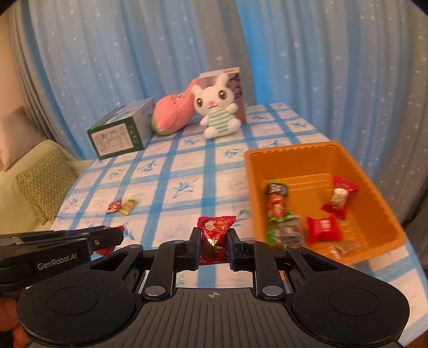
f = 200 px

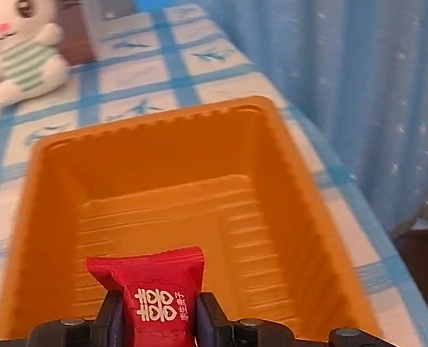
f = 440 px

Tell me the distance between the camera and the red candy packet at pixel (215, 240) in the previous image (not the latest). Approximately 13.4 cm.
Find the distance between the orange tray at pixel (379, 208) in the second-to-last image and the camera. Depth: 22.8 cm.
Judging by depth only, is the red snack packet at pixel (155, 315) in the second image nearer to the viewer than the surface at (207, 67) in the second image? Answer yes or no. Yes
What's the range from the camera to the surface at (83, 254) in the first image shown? Roughly 11.2 cm from the viewpoint.
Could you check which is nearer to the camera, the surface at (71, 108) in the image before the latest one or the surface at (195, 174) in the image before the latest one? The surface at (195, 174) in the image before the latest one is the nearer one.
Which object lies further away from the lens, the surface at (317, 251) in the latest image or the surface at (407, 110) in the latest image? The surface at (407, 110) in the latest image.
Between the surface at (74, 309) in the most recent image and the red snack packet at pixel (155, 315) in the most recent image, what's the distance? Roughly 21.9 cm.
